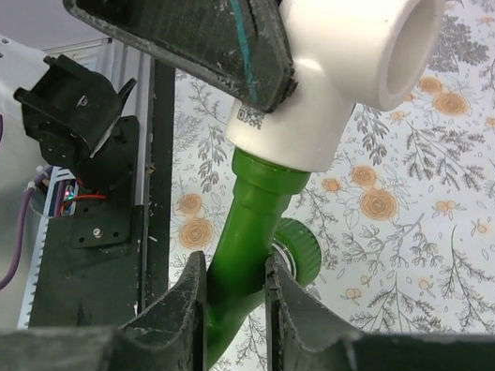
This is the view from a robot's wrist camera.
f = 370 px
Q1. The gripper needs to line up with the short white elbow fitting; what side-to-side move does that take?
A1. 3cm to the right

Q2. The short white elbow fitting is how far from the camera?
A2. ~9cm

